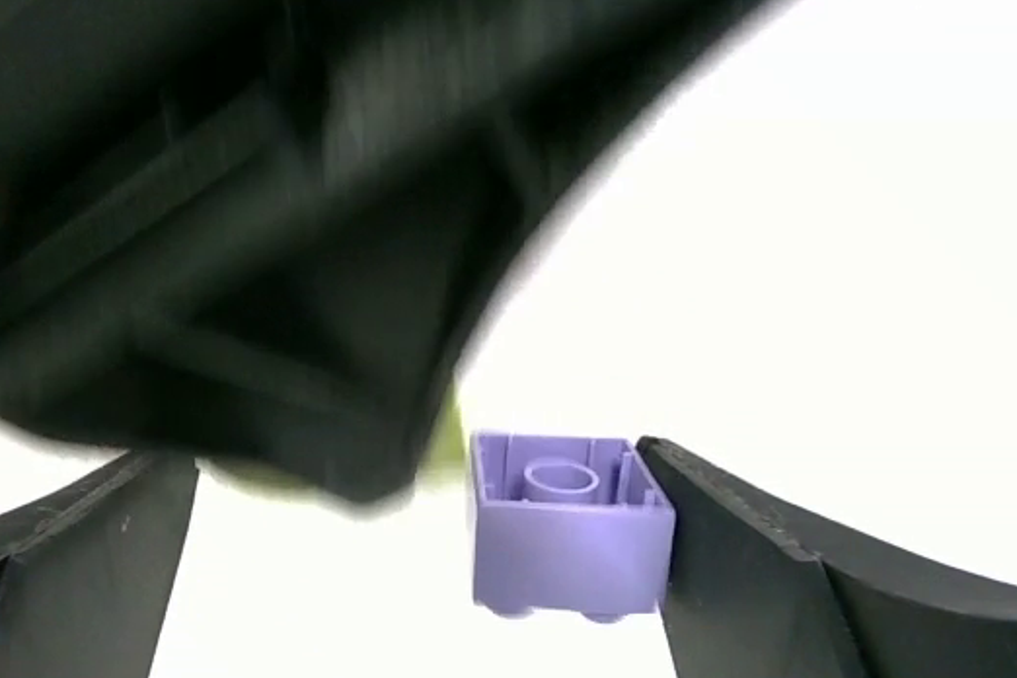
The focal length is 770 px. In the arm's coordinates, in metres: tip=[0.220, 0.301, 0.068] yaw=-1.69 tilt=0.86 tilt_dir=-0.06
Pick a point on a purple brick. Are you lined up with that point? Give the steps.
Purple brick: at (573, 523)
Spot straight below the gripper: (427, 419)
Offset right in the picture ≈ 0.028 m
Offset up in the picture ≈ -0.008 m
Picture right, in the arm's axes = (cos(yaw), sin(yaw)) = (cos(-1.69), sin(-1.69)) = (-0.119, -0.993)
Picture up, in the arm's axes = (-sin(yaw), cos(yaw)) = (0.993, -0.119)
Move = offset right × picture right + offset up × picture up = 0.028 × (-0.119, -0.993) + (-0.008) × (0.993, -0.119) = (-0.011, -0.027) m
Target = tip + move = (0.220, 0.301) + (-0.011, -0.027) = (0.209, 0.274) m
Distance to move = √((-0.011)² + (-0.027)²) = 0.029 m
Lined up (within 0.02 m)? 0.029 ≥ 0.02, so no
